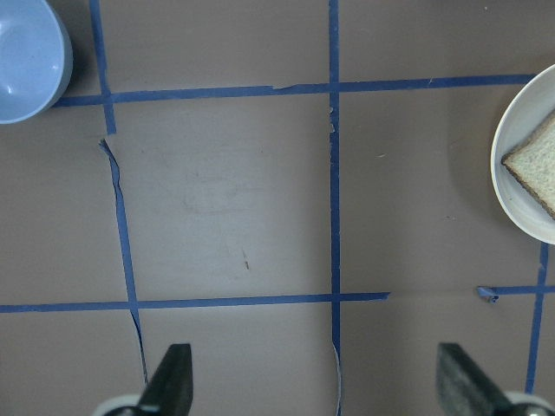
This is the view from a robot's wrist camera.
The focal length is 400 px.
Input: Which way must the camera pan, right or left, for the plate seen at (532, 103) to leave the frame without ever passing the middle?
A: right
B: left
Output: B
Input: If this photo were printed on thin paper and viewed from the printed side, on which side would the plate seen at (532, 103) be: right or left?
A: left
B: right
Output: B
